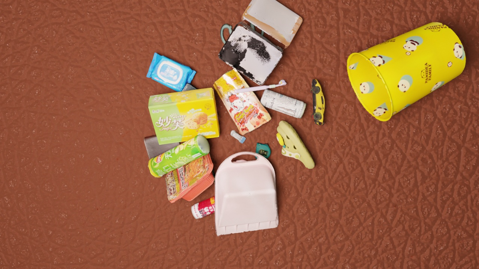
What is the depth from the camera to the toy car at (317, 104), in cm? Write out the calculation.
Edges: (317, 79), (319, 125)
Actual span parallel to the image plane ≈ 15.1 cm
Span in pixels = √((319 − 317)² + (125 − 79)²) = 46 px
Focal length ≈ 340 px
Depth = focal length × actual span ÷ span in pixels = 340 × 15.1 ÷ 46 = 111.6 cm
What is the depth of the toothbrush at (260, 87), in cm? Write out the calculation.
Edges: (235, 93), (285, 82)
Actual span parallel to the image plane ≈ 16.9 cm
Span in pixels = √((285 − 235)² + (93 − 82)²) = 51 px
Depth = focal length × actual span ÷ span in pixels = 340 × 16.9 ÷ 51 = 112.7 cm
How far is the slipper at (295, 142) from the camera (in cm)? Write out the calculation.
Edges: (281, 120), (311, 169)
Actual span parallel to the image plane ≈ 19.1 cm
Span in pixels = √((311 − 281)² + (169 − 120)²) = 57 px
Depth = focal length × actual span ÷ span in pixels = 340 × 19.1 ÷ 57 = 113.9 cm
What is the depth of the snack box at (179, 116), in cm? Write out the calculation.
Edges: (151, 120), (216, 112)
Actual span parallel to the image plane ≈ 21.6 cm
Span in pixels = √((216 − 151)² + (120 − 112)²) = 65 px
Depth = focal length × actual span ÷ span in pixels = 340 × 21.6 ÷ 65 = 113.0 cm
